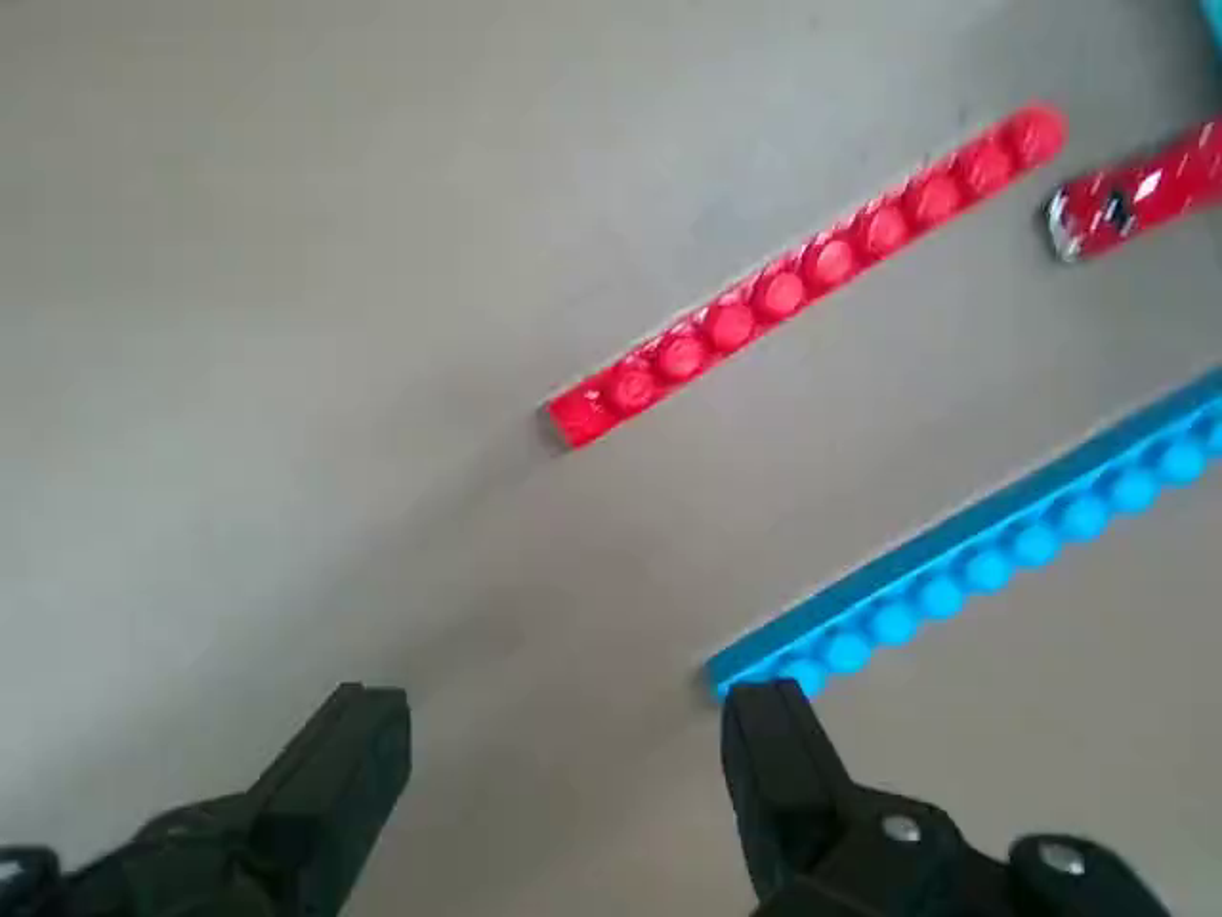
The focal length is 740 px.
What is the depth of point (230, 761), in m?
0.487
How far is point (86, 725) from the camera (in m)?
0.477
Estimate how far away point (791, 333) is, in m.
0.448
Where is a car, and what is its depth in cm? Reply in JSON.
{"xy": [1096, 211], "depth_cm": 42.4}
